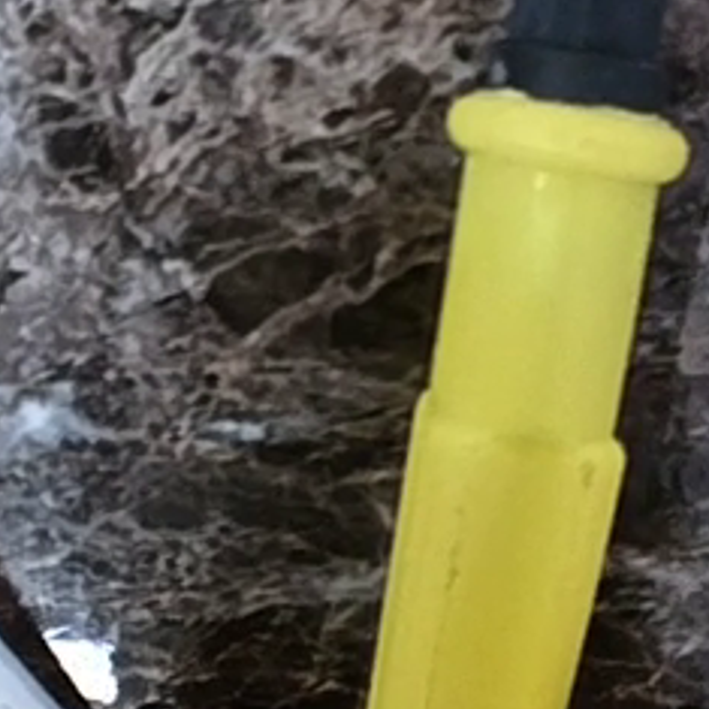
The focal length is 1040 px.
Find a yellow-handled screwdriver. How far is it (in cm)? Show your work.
Pixel: (514, 478)
Opposite edges: (458, 210), (650, 237)
Size in the image = √((650 - 458)² + (237 - 210)²) = 194 px
Real size ≈ 1.5 cm
Depth = focal length × real size / size in the image = 1040 × 1.5 / 194 = 8.0 cm
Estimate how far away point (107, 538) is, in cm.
9.3
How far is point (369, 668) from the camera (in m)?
0.096
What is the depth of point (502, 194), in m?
0.077
